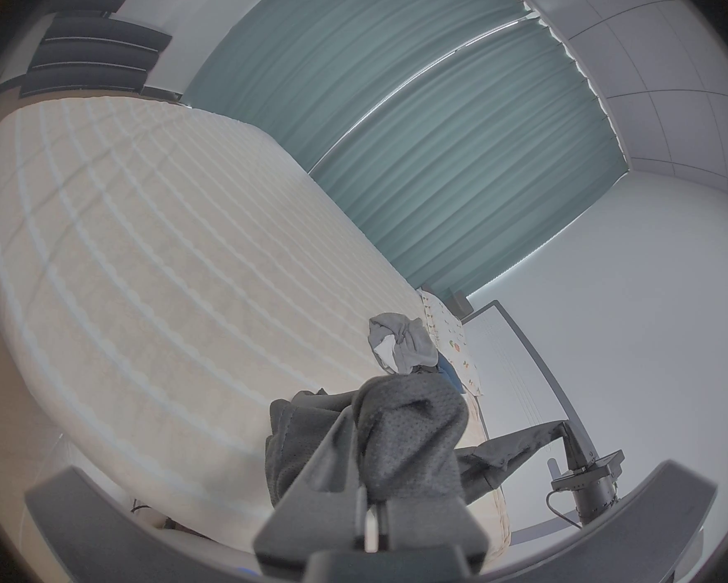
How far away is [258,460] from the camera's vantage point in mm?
219

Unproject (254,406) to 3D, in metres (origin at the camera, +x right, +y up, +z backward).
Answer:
(-0.160, -0.167, -0.270)

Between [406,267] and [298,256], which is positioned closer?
[298,256]

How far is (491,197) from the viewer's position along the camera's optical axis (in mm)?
1455

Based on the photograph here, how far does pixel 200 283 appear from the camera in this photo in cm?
31.3

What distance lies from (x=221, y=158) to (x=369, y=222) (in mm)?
1242

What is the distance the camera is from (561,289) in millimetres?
1104

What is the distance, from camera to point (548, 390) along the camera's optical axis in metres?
0.771

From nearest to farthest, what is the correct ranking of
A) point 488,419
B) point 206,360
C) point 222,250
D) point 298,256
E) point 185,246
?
point 206,360, point 185,246, point 222,250, point 298,256, point 488,419

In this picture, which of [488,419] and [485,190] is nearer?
[488,419]

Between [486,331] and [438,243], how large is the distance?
79.6cm

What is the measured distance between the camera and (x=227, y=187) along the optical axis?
513 millimetres

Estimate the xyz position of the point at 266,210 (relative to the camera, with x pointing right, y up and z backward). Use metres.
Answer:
(-0.302, 0.250, -0.611)

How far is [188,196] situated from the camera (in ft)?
1.245

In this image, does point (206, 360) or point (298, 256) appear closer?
point (206, 360)

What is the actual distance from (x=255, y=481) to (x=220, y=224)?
48.7cm

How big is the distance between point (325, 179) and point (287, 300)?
1.428 m

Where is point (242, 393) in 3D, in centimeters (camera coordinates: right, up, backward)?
(-17.7, -14.6, -26.7)

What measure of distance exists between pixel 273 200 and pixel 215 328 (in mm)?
548

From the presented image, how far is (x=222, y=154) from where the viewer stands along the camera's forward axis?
582mm

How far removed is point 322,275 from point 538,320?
1.330 m

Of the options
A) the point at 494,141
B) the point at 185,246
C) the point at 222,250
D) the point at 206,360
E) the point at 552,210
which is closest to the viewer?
the point at 206,360

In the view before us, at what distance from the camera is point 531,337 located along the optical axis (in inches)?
42.07
